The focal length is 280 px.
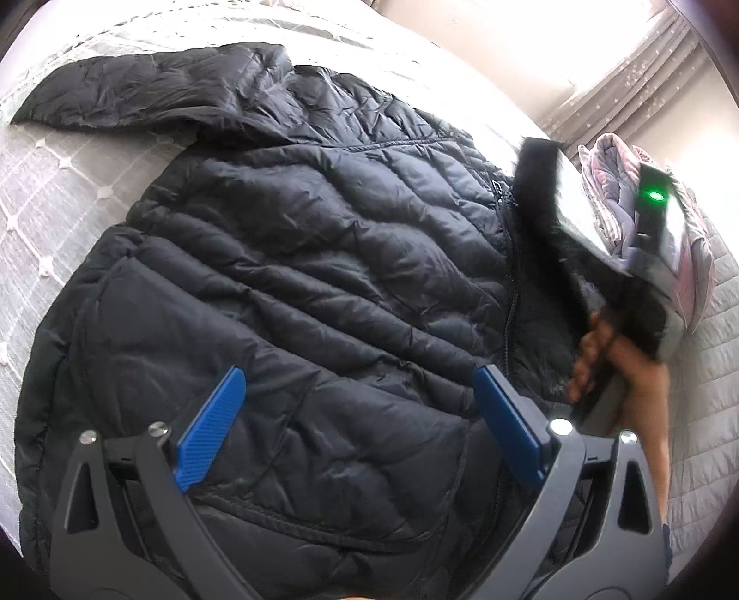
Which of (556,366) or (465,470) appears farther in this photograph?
(556,366)

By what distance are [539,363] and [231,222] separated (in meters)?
0.267

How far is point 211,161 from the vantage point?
16.0 centimetres

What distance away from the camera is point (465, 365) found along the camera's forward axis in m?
0.174

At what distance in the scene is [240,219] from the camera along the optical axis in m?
0.153

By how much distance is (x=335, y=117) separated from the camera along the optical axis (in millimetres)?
239

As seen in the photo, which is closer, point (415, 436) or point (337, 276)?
point (415, 436)

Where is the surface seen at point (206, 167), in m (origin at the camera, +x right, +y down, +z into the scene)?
(-0.102, -0.083, 0.157)

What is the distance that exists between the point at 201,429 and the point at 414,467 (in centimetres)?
10.0

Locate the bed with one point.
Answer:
[50,194]

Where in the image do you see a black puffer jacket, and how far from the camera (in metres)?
(295, 286), 0.151 metres

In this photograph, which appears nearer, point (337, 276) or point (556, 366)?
point (337, 276)

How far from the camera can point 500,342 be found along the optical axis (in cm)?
20.3

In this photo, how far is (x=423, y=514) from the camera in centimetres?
10.9

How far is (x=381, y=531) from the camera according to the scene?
0.321 ft

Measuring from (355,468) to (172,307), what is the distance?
4.28 inches

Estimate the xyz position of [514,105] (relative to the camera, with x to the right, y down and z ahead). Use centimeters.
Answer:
(72.8, -88.3, 98.6)

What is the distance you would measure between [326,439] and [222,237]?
0.118 meters

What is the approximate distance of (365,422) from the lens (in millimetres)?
122
